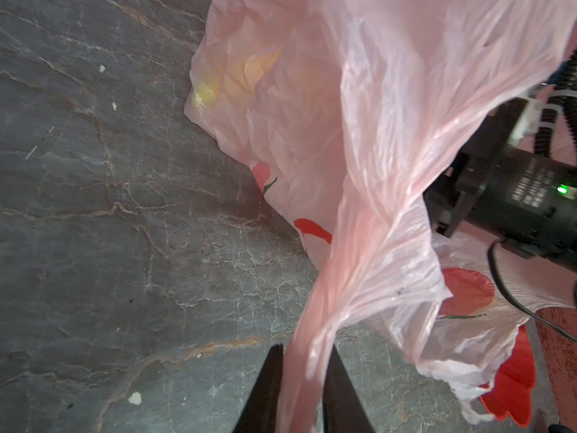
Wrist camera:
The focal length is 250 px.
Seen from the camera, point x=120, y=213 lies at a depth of 176 millimetres.
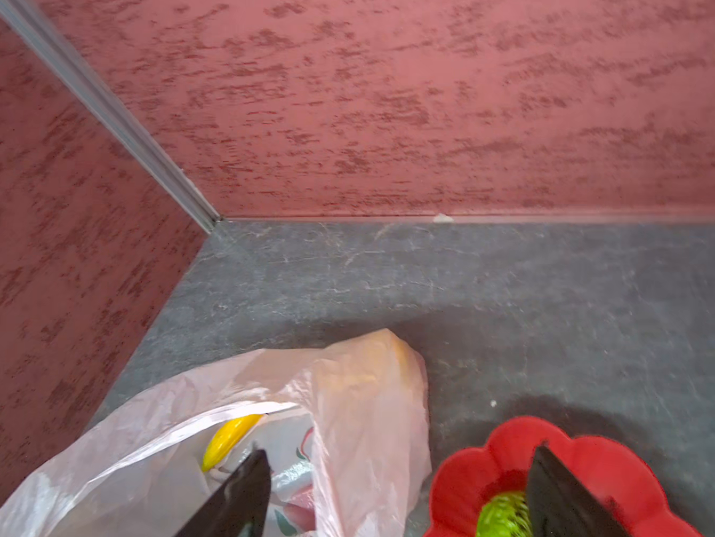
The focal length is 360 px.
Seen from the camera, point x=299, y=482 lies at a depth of 473 millimetres.
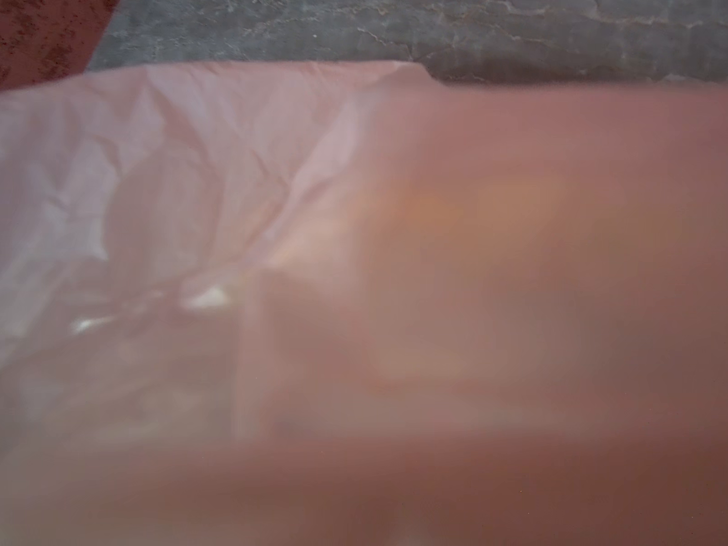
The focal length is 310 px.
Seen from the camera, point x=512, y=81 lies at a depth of 220 millimetres.
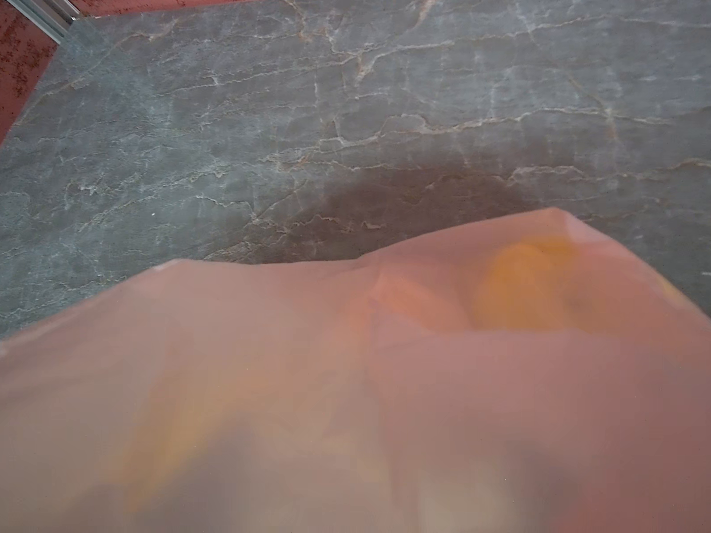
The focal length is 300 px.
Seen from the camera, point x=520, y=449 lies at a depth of 83 millimetres.
